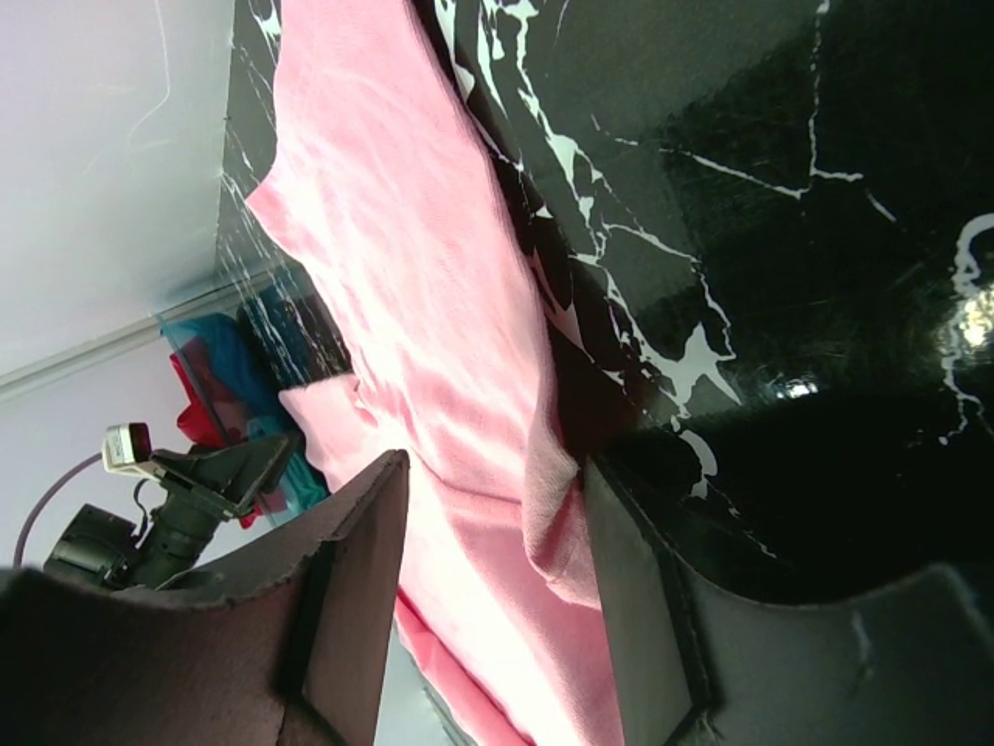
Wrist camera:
(1) How far forward of the tool tip is the pink cloth at x=378, y=193, along the tool axis?
A) 19 mm
B) 38 mm
C) 74 mm
Solution: C
(2) You're trying to reach the pink cloth at x=378, y=193. Move left or right?
A) left
B) right
Solution: A
